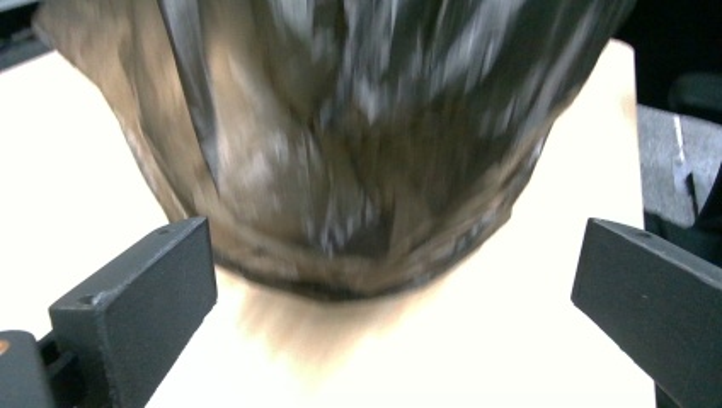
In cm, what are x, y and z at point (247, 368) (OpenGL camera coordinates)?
(-6.0, -8.7, -19.5)

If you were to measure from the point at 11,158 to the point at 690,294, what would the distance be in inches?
16.25

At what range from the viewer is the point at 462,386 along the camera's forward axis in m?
0.195

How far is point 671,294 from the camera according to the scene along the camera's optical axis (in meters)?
0.067

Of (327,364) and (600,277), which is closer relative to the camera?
(600,277)

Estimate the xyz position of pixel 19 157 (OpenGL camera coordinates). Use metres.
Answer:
(-0.276, 0.038, -0.296)

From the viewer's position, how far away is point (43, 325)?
205 mm

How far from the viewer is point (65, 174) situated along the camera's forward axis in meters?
0.286

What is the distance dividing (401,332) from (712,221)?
44.9 cm

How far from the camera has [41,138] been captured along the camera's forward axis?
1.029ft

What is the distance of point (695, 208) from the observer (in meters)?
1.215

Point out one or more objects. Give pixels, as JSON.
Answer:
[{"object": "bag", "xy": [358, 143]}]

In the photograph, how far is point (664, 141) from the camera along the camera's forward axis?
4.772 feet

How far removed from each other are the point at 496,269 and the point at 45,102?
42.8cm

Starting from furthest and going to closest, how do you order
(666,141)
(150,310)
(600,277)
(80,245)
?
1. (666,141)
2. (80,245)
3. (600,277)
4. (150,310)

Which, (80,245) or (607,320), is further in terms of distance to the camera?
(80,245)

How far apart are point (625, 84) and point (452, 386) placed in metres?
0.417

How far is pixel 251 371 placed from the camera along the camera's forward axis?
194 millimetres
